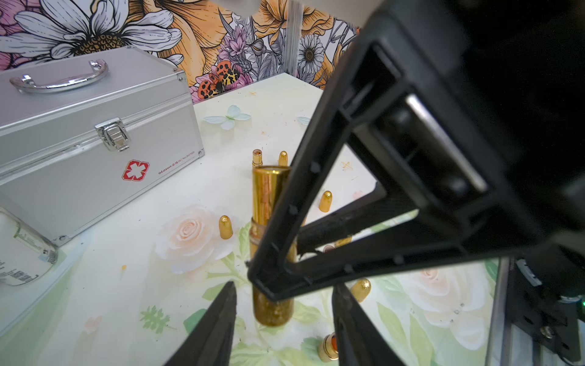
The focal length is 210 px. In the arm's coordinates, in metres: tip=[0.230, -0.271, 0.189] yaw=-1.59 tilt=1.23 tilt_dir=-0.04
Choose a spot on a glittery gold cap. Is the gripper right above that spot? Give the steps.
Glittery gold cap: pixel (226, 231)
Going straight down, the gripper lands at: (275, 348)
Gap right in the image ≈ -0.080 m
Gap up in the image ≈ 0.129 m
Image right, in the arm's axes = (cos(yaw), sin(yaw)) = (cos(-1.59), sin(-1.59)) = (-0.019, -1.000)
Image up, in the arm's axes = (-sin(yaw), cos(yaw)) = (1.000, -0.019)
Move = gap right * image right + gap up * image up = -0.080 * (-0.019, -1.000) + 0.129 * (1.000, -0.019) = (0.131, 0.078) m
New position = tip + move = (0.230, -0.271) + (0.131, 0.078) = (0.361, -0.193) m
Distance to move = sqrt(0.131^2 + 0.078^2) = 0.152 m
Lined up (within 0.02 m)? 0.152 >= 0.02, so no
